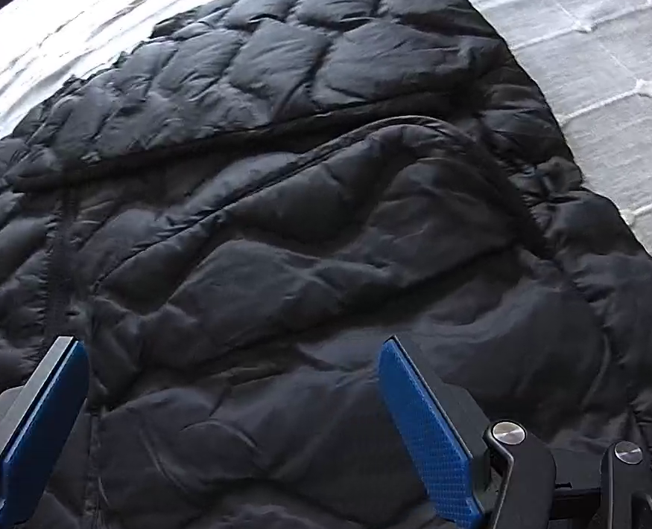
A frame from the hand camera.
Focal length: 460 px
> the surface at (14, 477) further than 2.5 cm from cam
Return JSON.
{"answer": true}
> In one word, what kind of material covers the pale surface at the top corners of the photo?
Fabric
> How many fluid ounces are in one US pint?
There are 16 US fluid ounces in one US pint.
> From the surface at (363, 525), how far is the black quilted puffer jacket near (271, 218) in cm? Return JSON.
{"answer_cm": 13.3}
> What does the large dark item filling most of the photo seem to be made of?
It seems to be made of thin, padded synthetic fabric.
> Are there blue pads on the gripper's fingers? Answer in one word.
Yes
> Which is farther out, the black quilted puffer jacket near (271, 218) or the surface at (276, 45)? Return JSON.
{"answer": "surface at (276, 45)"}
